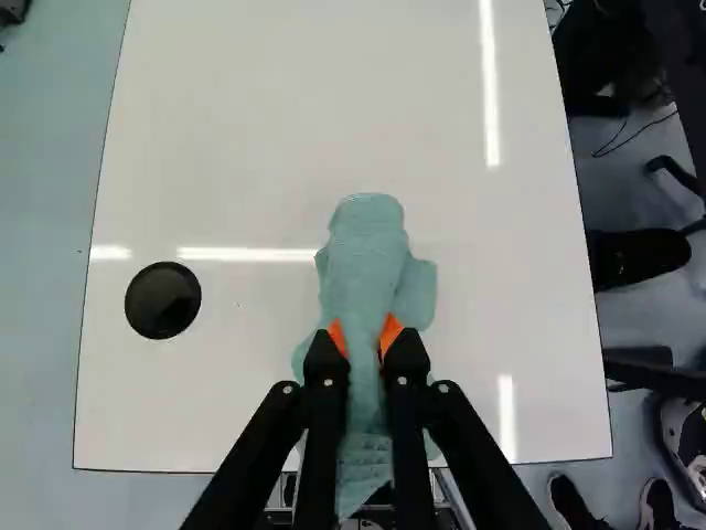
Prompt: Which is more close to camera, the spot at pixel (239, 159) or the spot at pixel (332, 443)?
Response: That would be the spot at pixel (332, 443).

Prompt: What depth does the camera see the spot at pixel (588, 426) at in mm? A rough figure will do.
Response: 284 millimetres or so.

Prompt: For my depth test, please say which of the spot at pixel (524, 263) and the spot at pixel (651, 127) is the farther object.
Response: Farther: the spot at pixel (651, 127)

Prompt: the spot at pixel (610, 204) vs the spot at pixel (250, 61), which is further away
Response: The spot at pixel (610, 204) is the more distant one.

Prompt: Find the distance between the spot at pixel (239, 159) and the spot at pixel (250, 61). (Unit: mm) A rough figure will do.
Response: 143 millimetres

